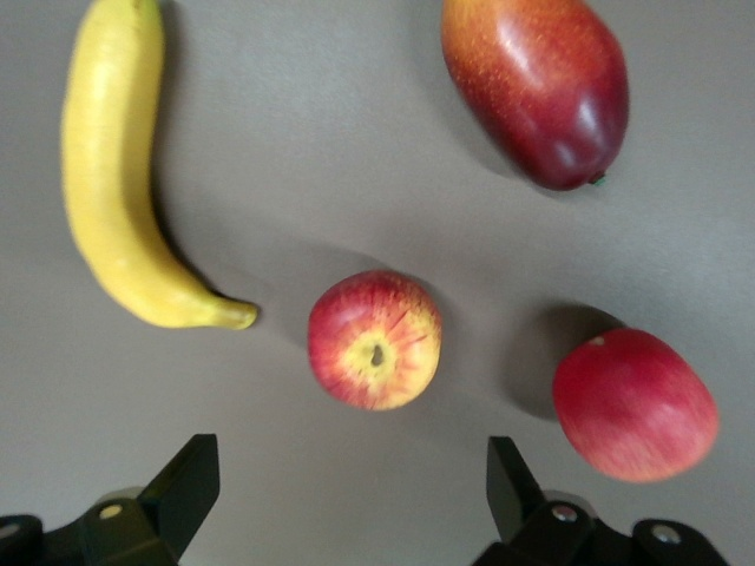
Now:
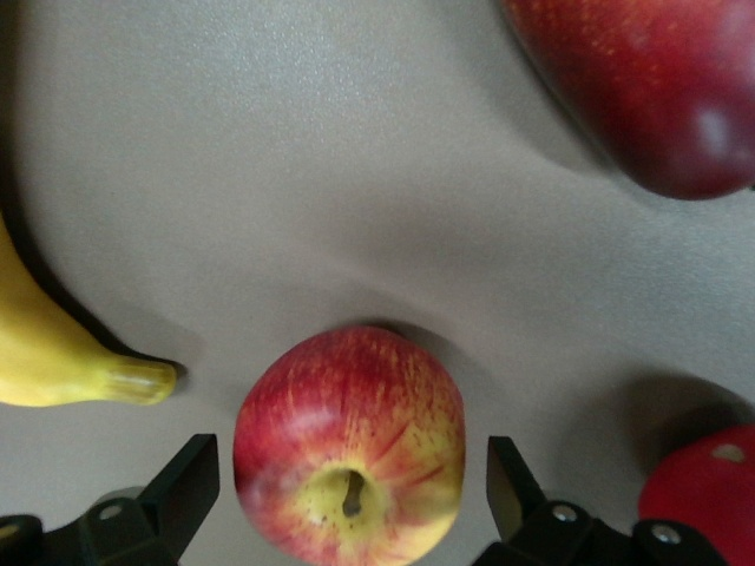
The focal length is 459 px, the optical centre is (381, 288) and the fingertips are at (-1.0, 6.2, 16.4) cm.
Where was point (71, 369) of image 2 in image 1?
[195, 303]
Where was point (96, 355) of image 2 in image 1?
[208, 296]
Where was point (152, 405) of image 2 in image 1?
[240, 329]
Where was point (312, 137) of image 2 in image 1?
[347, 157]
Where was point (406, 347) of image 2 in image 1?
[405, 279]
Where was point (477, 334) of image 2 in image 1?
[450, 279]
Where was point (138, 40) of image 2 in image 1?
[244, 101]
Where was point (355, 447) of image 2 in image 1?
[378, 323]
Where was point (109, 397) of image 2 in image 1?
[214, 324]
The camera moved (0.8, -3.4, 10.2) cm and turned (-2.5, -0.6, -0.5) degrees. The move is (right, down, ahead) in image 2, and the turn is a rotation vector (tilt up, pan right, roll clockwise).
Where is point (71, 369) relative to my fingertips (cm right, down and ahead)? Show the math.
In image 1: (195, 303)
Lens distortion: small
With the camera's turn undone = (195, 303) rotated by (2.5, 0.6, 0.5) degrees = (201, 281)
Disparity in x = 201 - 71 = 130 px
Pixels from centre = 201 - 381 = -180 px
Depth = (focal length × move right - pixels from centre × move ahead) / disparity = (459 × 0.8 - (-180) × 10.2) / 130 = (367.2 - (-1836)) / 130 = 2203.2 / 130 = 16.9 cm
Right of the camera ≈ -11.5 cm
Down from the camera ≈ 3.1 cm
Offset = (right, down, depth) - fingertips = (-11.5, 3.1, 16.9) - (-1.0, 6.2, 16.4) = (-10.5, -3.1, 0.5) cm
Would the fingertips close on that exact spot? no
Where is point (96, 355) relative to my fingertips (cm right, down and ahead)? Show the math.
In image 1: (208, 296)
Lens distortion: small
With the camera's turn undone = (208, 296) rotated by (2.5, 0.6, 0.5) degrees = (213, 274)
Disparity in x = 213 - 96 = 117 px
Pixels from centre = 213 - 381 = -168 px
Depth = (focal length × move right - pixels from centre × move ahead) / disparity = (459 × 0.8 - (-168) × 10.2) / 117 = (367.2 - (-1713.6)) / 117 = 2080.8 / 117 = 17.8 cm
Right of the camera = (x - centre x) × depth / focal length = (96 - 381) × 17.8 / 459 = -11.1 cm
Down from the camera = (y - centre y) × depth / focal length = (355 - 288) × 17.8 / 459 = 2.6 cm
Offset = (right, down, depth) - fingertips = (-11.1, 2.6, 17.8) - (-1.0, 6.2, 16.4) = (-10.1, -3.6, 1.4) cm
Would the fingertips close on that exact spot? no
